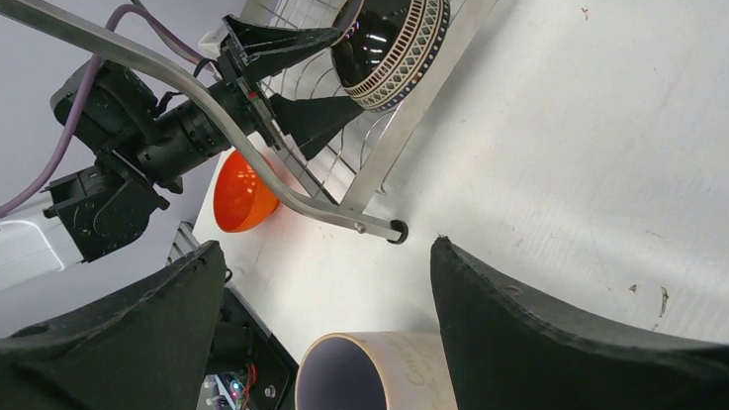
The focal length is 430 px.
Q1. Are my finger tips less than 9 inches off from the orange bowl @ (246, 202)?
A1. no

